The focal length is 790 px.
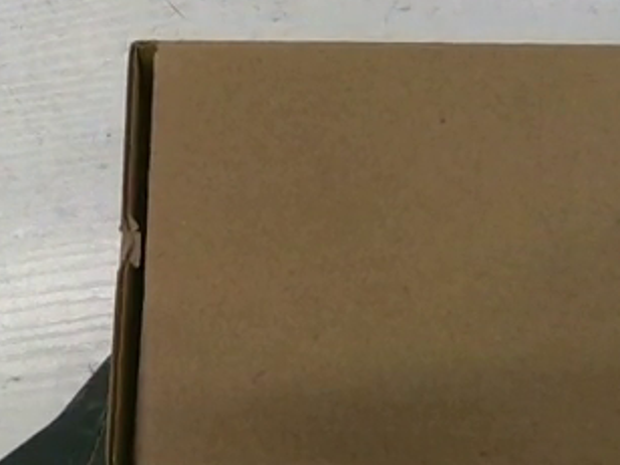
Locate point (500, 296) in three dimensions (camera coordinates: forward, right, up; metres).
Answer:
(0.101, 0.023, -0.008)

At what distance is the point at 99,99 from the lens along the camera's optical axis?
209 millimetres

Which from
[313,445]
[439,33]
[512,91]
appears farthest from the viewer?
[439,33]

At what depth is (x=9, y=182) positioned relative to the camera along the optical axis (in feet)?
0.654

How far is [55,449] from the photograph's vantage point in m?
0.091

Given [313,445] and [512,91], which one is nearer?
[313,445]

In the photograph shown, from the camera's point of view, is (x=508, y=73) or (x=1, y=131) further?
(x=1, y=131)

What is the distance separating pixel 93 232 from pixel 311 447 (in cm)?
12.5

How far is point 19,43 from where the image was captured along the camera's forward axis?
8.24 inches

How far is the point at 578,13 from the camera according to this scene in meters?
0.235

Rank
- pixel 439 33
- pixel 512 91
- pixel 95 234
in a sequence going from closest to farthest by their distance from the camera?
pixel 512 91
pixel 95 234
pixel 439 33

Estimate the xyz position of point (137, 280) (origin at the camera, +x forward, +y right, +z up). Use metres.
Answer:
(0.104, -0.023, -0.006)

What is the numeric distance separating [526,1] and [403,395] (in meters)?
0.169

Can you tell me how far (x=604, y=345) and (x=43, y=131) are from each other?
0.153 m

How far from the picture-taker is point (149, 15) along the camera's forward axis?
217 mm

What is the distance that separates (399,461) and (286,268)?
2.6 centimetres

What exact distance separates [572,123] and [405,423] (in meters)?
0.047

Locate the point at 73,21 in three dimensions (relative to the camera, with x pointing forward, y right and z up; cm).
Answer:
(21.3, -6.5, 5.8)

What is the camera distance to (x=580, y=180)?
10.9 centimetres

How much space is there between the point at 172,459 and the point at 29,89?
0.486 ft

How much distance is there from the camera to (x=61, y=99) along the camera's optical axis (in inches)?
8.16

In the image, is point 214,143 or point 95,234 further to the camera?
point 95,234

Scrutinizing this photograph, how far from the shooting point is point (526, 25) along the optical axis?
9.14 inches
